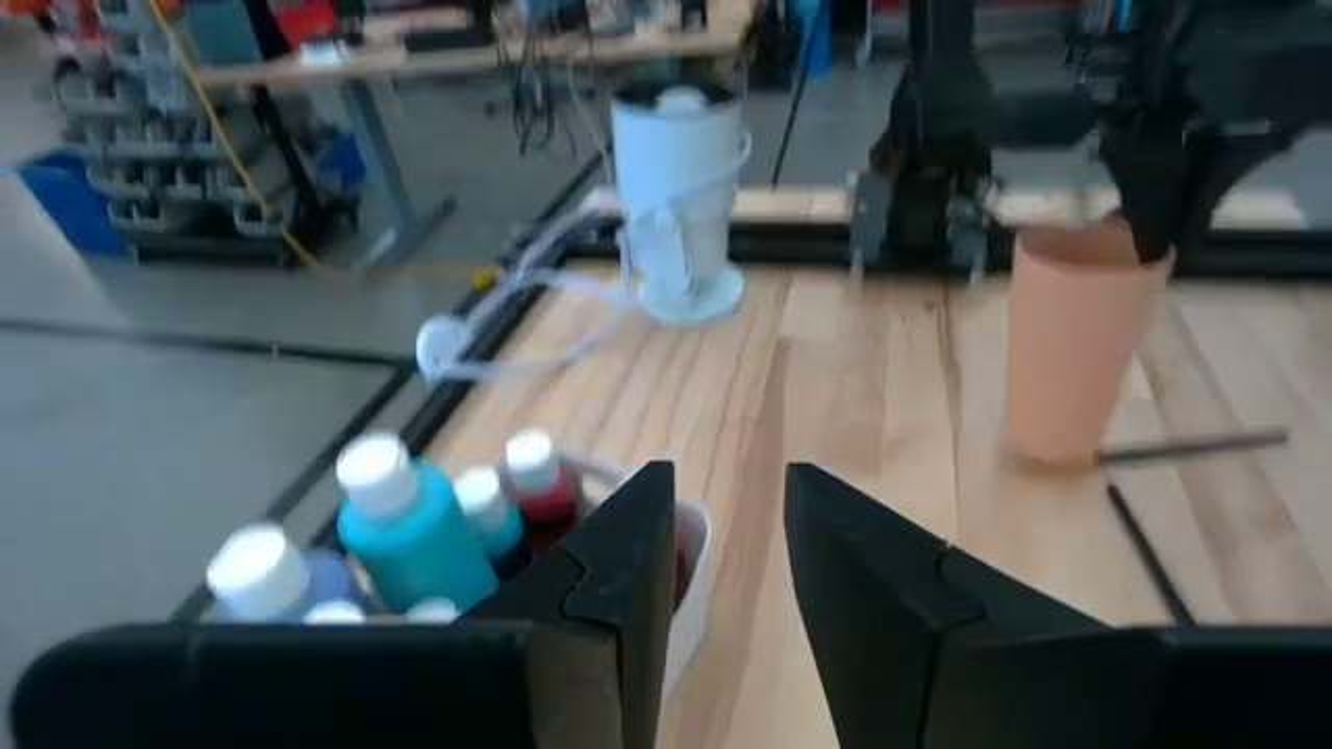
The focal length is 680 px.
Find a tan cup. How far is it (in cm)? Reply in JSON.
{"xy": [1085, 292], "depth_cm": 36.0}
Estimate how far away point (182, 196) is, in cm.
263.2
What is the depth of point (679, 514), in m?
0.343
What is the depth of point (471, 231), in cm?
282.7
